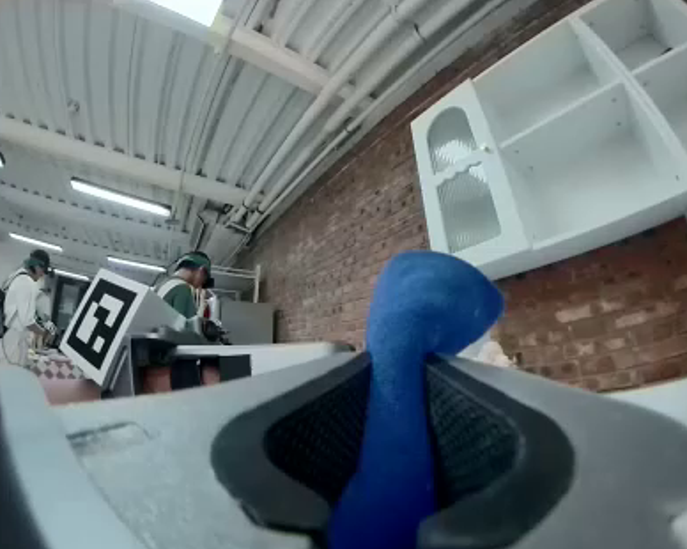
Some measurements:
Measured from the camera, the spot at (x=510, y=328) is 85.7 cm away.
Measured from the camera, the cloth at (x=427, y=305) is 11.4 cm away.
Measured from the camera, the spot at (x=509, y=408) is 6.2 cm away.
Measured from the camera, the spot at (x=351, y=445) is 10.3 cm away.
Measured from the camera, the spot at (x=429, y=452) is 10.0 cm away.
